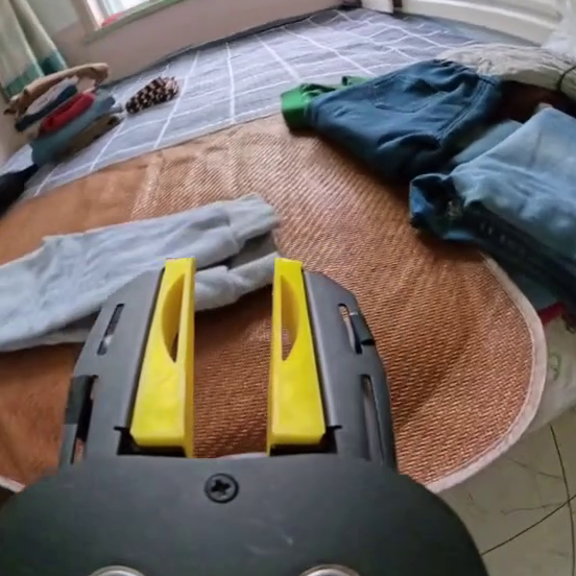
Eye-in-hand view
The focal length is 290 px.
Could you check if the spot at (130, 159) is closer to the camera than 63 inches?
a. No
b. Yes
b.
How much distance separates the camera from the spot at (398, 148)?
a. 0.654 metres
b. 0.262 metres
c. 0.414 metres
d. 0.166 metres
c.
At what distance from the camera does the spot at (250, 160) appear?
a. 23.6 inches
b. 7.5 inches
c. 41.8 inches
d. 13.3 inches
a.
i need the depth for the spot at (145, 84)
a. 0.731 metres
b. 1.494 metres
b.
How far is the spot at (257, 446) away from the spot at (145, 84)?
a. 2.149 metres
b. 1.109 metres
a.
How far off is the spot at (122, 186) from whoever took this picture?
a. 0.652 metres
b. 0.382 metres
a.
